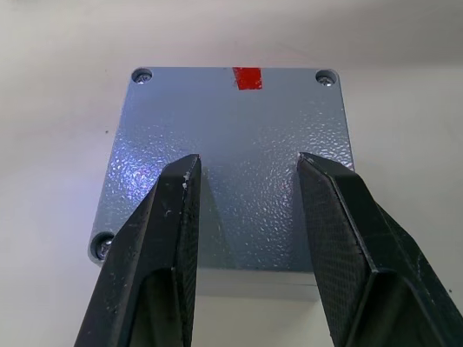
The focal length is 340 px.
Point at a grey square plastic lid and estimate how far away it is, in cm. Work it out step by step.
Pixel: (248, 134)
Opposite edges: (205, 267), (248, 89)
Span in pixels = √((248 - 205)² + (267 - 89)²) = 183 px
Real span ≈ 6.0 cm
Distance = focal length × real span / span in pixels = 340 × 6.0 / 183 = 11.1 cm
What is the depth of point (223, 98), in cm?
11.8
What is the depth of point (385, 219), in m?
0.066
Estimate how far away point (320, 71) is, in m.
0.121
